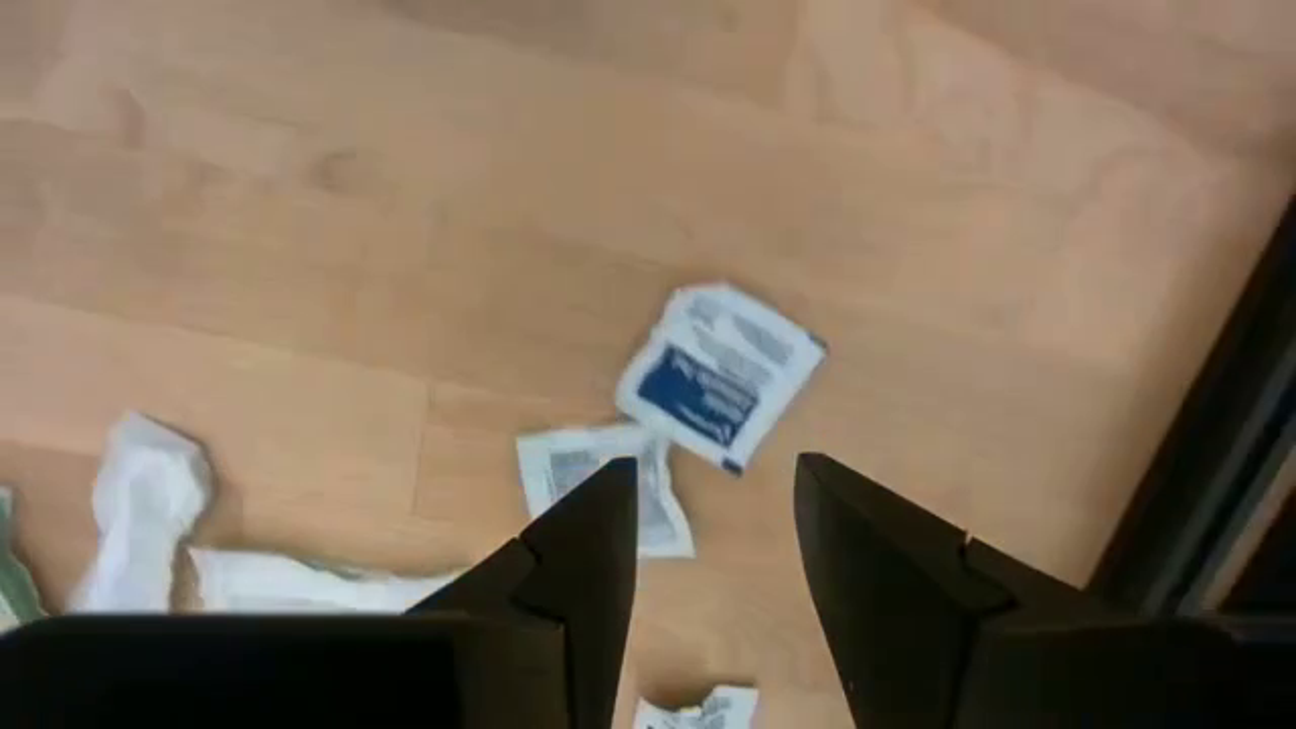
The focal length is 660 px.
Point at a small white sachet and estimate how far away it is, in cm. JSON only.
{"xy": [725, 361], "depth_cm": 19.4}
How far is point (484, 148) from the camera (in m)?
0.17
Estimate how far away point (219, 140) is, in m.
0.17
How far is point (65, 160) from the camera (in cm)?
16.8
